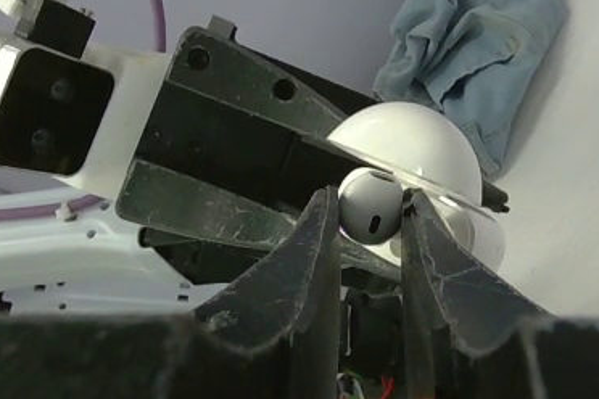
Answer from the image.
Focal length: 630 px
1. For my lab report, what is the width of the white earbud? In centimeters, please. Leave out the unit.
1.3
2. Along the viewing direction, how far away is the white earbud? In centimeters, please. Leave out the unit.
13.3
